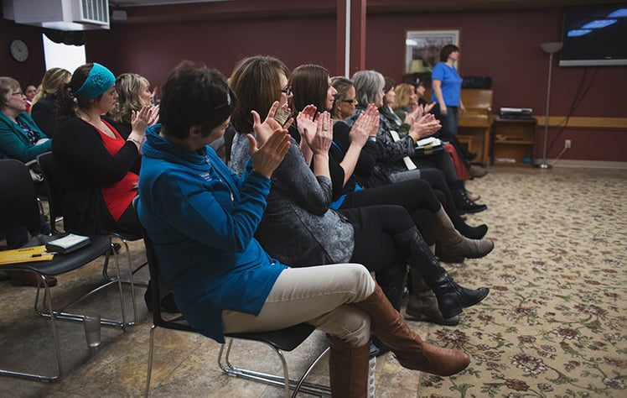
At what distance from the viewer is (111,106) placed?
8.53ft

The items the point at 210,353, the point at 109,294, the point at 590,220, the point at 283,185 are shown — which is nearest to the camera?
the point at 283,185

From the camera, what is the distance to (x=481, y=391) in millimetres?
1853

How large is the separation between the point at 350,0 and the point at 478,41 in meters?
3.44

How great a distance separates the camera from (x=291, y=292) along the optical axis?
141 centimetres

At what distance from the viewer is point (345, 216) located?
2020 millimetres

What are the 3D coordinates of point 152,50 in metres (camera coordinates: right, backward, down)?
(-2.80, -8.64, -2.58)

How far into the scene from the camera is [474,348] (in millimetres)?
2162

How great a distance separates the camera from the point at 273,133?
140cm

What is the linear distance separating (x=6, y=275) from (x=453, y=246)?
8.83ft

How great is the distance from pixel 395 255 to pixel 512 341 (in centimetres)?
71

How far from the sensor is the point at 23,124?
368cm

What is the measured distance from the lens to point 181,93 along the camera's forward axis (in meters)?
1.28

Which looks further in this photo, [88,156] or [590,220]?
[590,220]

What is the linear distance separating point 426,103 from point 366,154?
377 cm

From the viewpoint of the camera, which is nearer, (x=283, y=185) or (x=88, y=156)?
(x=283, y=185)

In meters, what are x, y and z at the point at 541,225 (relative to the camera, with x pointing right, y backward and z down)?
(1.84, -4.01, 0.21)

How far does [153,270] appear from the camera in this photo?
1.54m

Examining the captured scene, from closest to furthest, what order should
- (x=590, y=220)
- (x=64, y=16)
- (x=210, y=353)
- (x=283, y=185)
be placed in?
1. (x=283, y=185)
2. (x=210, y=353)
3. (x=590, y=220)
4. (x=64, y=16)

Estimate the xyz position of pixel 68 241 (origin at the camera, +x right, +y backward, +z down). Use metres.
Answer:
(-1.09, -2.20, 0.19)

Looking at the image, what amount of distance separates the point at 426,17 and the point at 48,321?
645 centimetres

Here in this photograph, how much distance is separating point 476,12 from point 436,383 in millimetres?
6371

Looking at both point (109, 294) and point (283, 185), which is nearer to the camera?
point (283, 185)
